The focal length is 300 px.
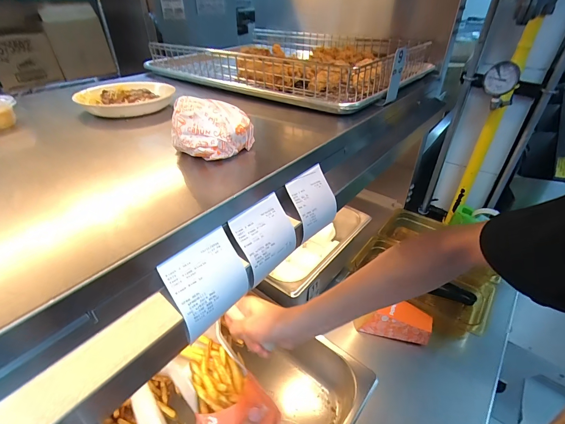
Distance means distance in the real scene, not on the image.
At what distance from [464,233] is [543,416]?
139.0cm

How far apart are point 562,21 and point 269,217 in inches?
33.97

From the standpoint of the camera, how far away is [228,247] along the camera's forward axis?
324 millimetres

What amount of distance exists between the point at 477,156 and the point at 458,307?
1.459ft

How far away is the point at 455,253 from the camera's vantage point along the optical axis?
1.253 feet

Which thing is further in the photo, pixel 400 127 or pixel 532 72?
pixel 532 72

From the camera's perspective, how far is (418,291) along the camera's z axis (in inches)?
16.39

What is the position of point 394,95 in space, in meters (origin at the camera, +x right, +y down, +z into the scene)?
(0.222, -0.230, 0.597)

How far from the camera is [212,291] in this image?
299 millimetres

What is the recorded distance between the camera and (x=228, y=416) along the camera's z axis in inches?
14.62

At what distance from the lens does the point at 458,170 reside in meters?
1.02

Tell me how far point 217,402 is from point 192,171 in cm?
29.3

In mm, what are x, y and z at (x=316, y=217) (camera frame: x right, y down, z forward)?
(46, 8, 412)

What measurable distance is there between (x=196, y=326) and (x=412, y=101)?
2.169ft

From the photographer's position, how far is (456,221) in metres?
0.89

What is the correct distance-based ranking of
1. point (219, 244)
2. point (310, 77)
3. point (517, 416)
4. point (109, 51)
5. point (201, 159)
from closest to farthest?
point (219, 244) < point (201, 159) < point (310, 77) < point (517, 416) < point (109, 51)

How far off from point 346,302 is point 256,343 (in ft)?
0.47

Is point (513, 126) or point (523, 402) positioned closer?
point (513, 126)

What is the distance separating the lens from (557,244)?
261mm

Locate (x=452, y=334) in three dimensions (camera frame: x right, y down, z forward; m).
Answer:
(0.383, 0.275, 0.678)

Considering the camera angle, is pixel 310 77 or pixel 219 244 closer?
pixel 219 244

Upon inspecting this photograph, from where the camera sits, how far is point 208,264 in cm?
30.5

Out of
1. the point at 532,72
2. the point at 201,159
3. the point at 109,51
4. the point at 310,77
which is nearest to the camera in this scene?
the point at 201,159
